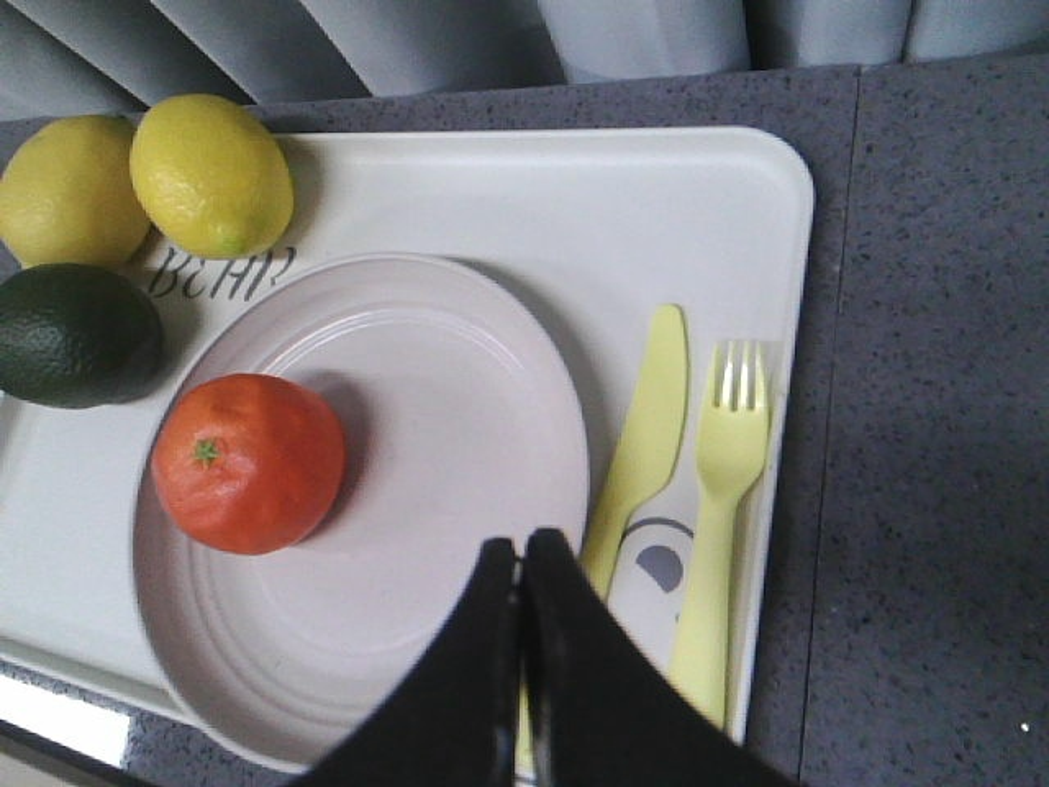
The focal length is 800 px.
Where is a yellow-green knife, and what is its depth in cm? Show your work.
Position in the image: (649, 441)
Edges: (616, 444), (674, 462)
Apparent span = sqrt((674 - 616)^2 + (462 - 444)^2) = 61 px
True span: about 2.2 cm
Distance from the camera = focal length * true span / apparent span = 800 * 2.2 / 61 = 28.9 cm
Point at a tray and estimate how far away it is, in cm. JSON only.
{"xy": [607, 225], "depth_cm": 33.4}
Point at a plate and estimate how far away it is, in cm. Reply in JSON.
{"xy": [279, 646], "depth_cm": 32.4}
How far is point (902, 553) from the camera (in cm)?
26.5
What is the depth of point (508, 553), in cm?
10.5
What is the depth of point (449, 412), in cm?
33.3
